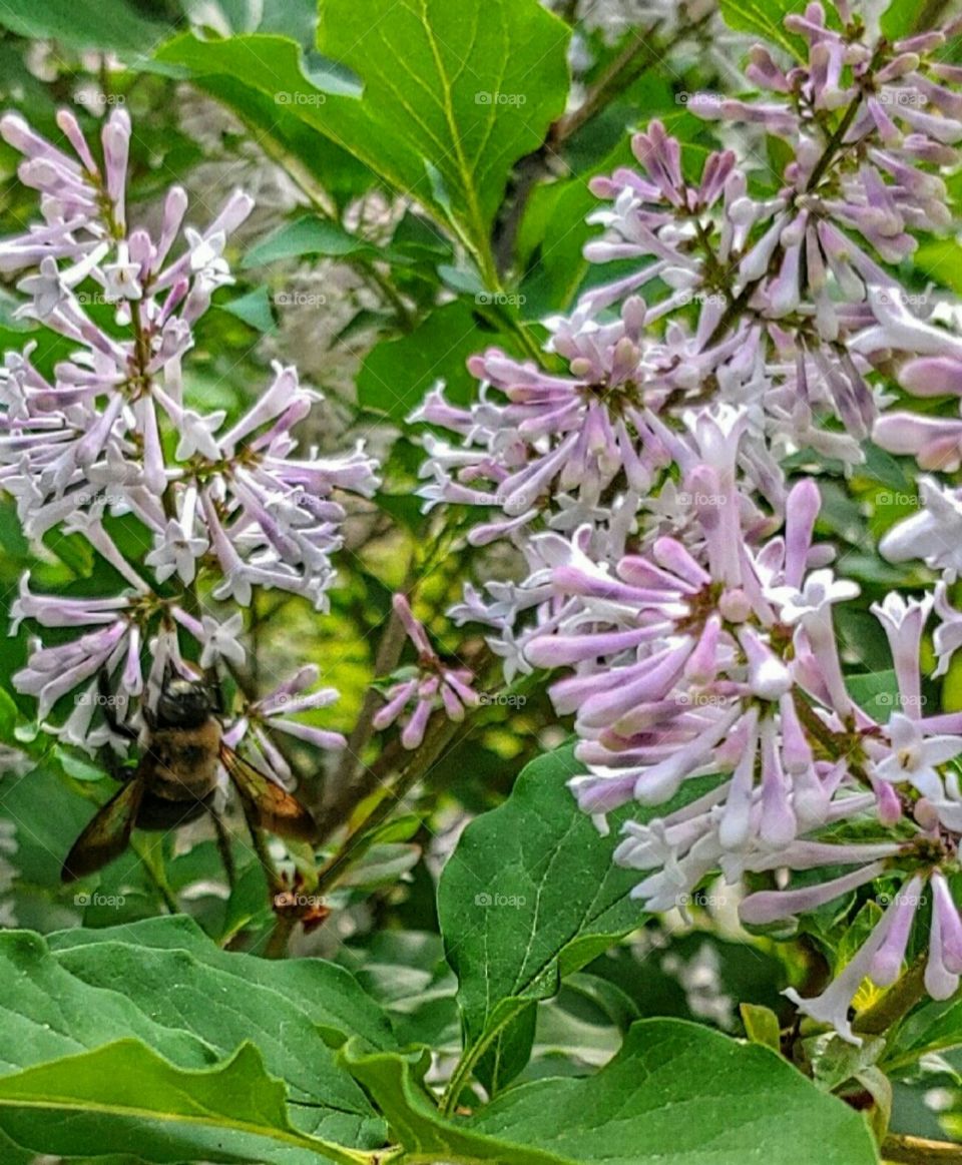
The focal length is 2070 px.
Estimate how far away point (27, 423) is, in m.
0.235
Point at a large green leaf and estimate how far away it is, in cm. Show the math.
Position in the image: (283, 978)
Edges: (51, 936), (390, 1024)
Size in the image = √((390 − 51)² + (1024 − 936)²) = 350 px
Physical size ≈ 3.6 cm
Distance from the camera = focal length × physical size ÷ size in the image = 2070 × 3.6 ÷ 350 = 21.3 cm
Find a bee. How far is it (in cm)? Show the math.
Position in the image: (182, 779)
Edges: (98, 809), (297, 798)
Size in the image = √((297 − 98)² + (809 − 798)²) = 199 px
Physical size ≈ 2.5 cm
Distance from the camera = focal length × physical size ÷ size in the image = 2070 × 2.5 ÷ 199 = 26.0 cm
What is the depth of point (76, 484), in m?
0.235
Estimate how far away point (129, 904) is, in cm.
28.4
